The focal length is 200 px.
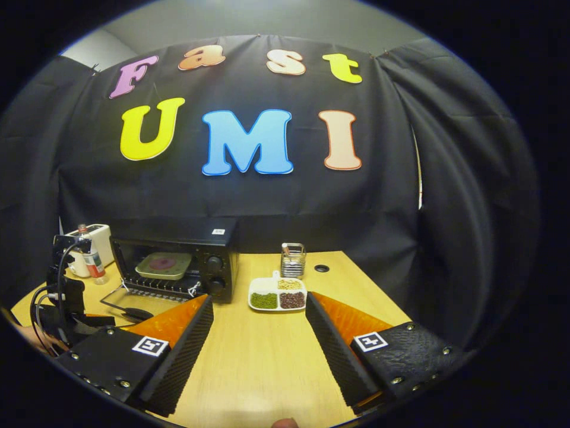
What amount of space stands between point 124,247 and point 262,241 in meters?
0.498

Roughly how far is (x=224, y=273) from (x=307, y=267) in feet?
1.133

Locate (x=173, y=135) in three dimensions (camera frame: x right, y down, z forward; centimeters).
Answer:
(-43.2, -36.5, 60.7)

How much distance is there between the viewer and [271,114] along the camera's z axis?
64.8 cm

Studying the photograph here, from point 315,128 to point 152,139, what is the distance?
26.45 inches

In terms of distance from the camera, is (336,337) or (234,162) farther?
(234,162)

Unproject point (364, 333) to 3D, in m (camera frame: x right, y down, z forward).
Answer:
(0.048, 0.074, 0.079)

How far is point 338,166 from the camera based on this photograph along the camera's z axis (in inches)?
28.31

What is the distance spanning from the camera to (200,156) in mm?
643

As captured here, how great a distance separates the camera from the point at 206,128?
62.5 cm

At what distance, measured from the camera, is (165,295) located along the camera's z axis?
14.70 inches

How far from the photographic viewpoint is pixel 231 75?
595 millimetres

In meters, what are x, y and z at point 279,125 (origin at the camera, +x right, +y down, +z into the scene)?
(-0.010, -0.383, 0.660)

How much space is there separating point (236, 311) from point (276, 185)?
1.647ft

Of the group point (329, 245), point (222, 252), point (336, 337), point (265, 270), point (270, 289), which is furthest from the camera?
point (329, 245)

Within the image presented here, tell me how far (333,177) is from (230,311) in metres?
0.631

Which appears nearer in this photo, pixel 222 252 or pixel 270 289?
pixel 222 252

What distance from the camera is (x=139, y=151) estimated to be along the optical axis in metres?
0.586

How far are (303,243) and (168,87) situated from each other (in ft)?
3.313

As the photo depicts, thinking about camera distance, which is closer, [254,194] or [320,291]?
[320,291]

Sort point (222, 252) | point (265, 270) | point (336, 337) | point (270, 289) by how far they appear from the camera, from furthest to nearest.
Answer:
1. point (265, 270)
2. point (270, 289)
3. point (222, 252)
4. point (336, 337)

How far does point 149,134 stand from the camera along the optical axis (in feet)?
1.907

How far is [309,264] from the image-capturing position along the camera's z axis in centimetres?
67.0
